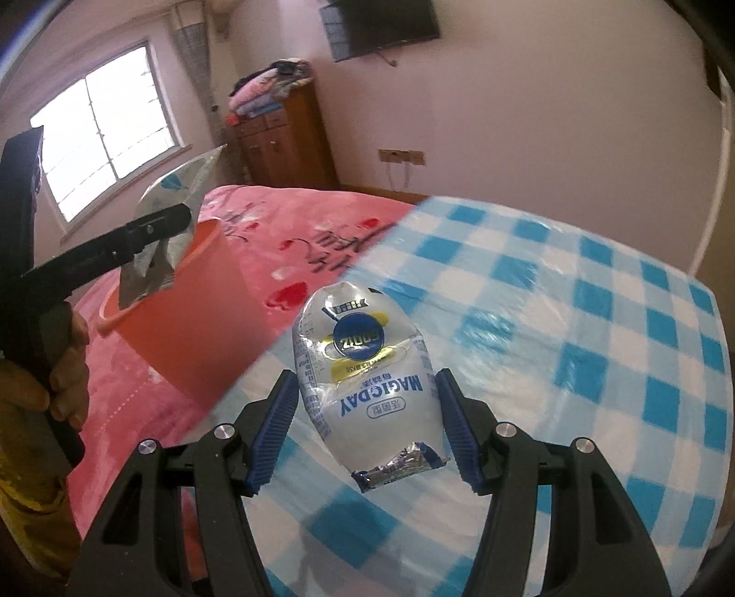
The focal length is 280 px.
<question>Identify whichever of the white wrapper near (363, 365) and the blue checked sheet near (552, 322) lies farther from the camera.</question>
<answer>the blue checked sheet</answer>
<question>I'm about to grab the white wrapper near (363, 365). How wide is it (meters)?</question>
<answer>0.054 meters</answer>
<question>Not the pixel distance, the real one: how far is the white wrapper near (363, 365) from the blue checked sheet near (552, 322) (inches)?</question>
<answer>10.0 inches</answer>
